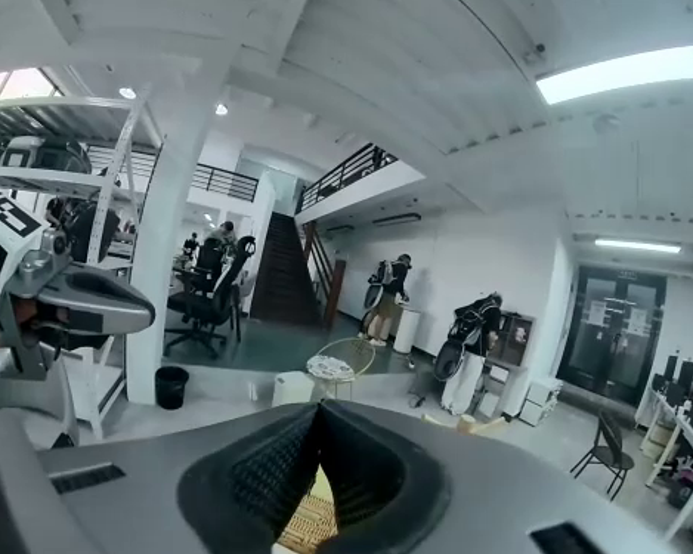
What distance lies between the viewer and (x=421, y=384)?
8.924 feet

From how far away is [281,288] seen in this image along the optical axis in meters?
4.180

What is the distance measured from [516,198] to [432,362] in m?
2.660

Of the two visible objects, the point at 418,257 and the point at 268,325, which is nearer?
the point at 268,325

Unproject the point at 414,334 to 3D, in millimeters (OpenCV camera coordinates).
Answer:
(1105, 919, 3477)

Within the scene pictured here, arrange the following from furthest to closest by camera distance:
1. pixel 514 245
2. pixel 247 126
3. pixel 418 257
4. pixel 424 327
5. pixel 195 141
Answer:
1. pixel 247 126
2. pixel 418 257
3. pixel 424 327
4. pixel 514 245
5. pixel 195 141

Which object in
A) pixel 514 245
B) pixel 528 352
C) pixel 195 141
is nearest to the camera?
pixel 195 141

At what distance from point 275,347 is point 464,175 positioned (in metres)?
3.055

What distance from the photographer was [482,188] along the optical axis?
8.743 feet

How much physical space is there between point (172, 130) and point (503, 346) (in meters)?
3.884

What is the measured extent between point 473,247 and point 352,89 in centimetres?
267.0

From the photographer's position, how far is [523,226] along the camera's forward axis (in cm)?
256.9

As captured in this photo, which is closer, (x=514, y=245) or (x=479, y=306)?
(x=479, y=306)

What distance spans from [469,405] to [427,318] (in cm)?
154.5

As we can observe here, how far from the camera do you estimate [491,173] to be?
228.6cm

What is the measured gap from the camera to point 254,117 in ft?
18.459

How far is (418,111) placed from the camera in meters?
1.797

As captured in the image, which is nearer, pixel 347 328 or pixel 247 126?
pixel 347 328

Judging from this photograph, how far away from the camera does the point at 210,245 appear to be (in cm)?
302.3

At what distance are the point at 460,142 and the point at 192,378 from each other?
337.1 centimetres

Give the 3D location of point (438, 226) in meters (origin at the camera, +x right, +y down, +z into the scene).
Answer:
(1.620, -0.891, 3.805)

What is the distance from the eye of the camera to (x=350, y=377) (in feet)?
5.525

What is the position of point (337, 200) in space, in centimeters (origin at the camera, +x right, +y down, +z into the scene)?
(-17.2, -161.0, 454.9)
